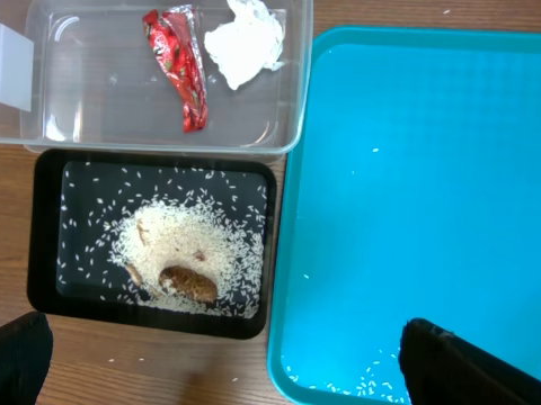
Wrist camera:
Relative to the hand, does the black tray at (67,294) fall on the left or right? Left.
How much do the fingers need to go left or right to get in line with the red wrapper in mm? Left: 65 millimetres.
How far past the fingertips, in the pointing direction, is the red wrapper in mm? 363 millimetres.
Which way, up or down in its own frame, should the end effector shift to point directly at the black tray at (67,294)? Down.
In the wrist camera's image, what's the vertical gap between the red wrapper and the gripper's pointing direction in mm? Up: 68 millimetres.
